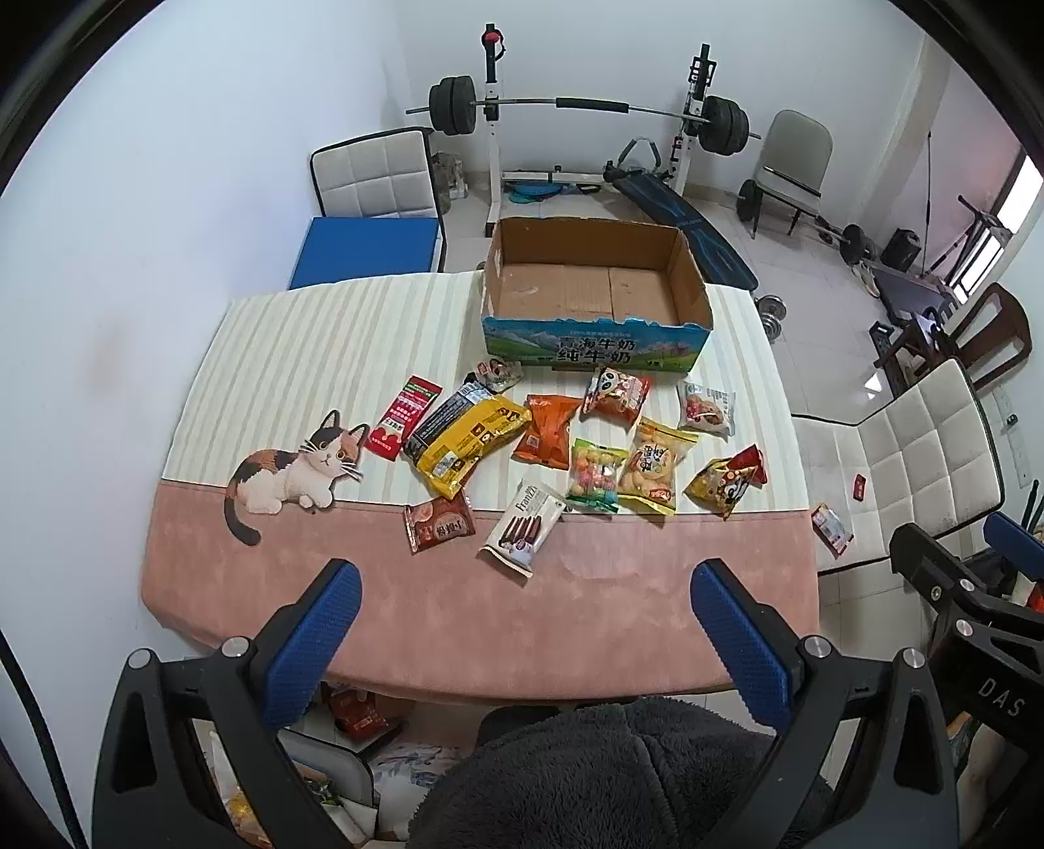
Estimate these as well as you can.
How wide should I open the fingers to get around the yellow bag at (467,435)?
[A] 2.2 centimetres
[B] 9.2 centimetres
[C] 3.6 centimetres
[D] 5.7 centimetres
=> B
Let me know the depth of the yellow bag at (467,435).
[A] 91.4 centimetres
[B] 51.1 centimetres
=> B
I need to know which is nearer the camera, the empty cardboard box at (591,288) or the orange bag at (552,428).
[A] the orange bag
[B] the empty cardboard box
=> A
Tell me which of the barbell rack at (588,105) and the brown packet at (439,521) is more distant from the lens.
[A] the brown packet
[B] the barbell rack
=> B
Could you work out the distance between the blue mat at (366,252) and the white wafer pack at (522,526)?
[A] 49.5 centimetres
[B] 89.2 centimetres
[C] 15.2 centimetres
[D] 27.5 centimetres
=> B
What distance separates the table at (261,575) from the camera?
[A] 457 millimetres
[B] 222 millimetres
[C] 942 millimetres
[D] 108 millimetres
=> A
